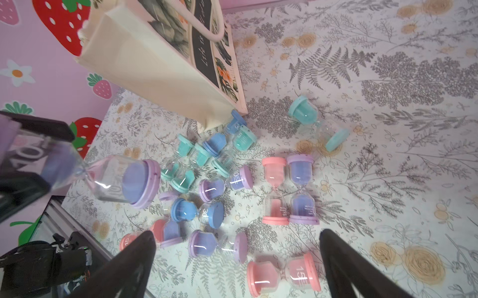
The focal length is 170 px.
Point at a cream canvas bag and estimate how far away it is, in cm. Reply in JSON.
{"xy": [158, 46], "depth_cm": 22.8}
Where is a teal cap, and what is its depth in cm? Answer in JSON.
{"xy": [337, 139], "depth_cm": 26.3}
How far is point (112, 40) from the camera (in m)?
0.212
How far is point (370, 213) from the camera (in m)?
0.253
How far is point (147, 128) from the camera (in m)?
0.507
